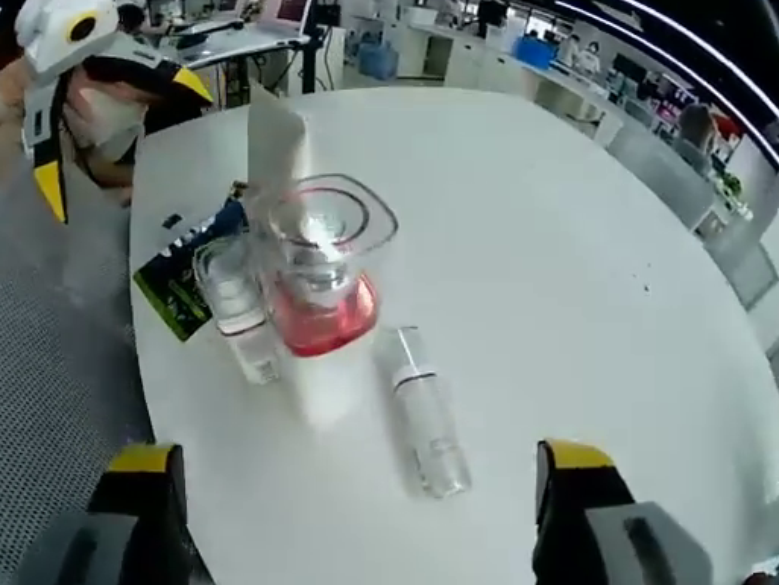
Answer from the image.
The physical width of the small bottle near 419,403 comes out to 3 centimeters.
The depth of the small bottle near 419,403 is 20 centimeters.
